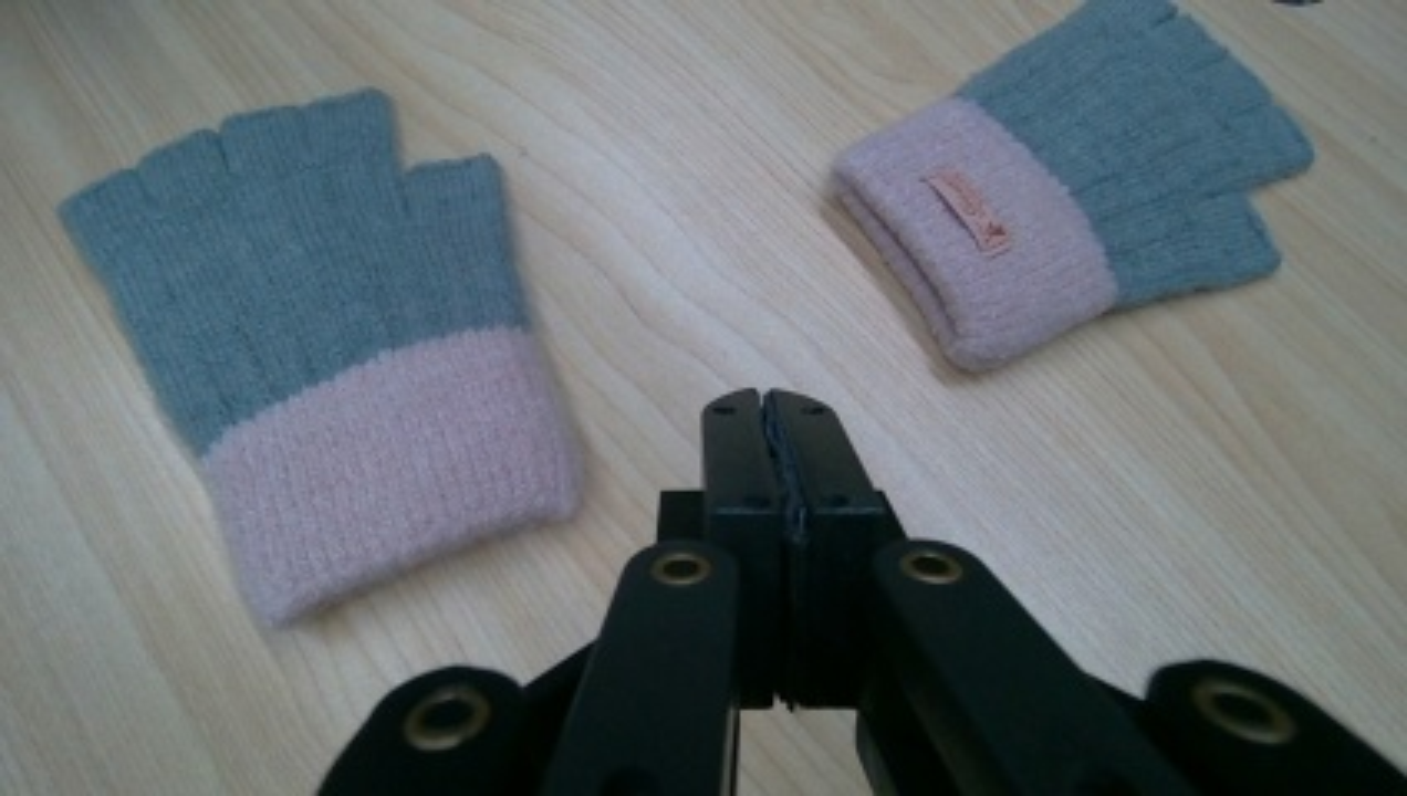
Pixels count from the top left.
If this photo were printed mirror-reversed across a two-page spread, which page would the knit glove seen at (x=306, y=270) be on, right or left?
right
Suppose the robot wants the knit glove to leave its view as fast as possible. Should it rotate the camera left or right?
right
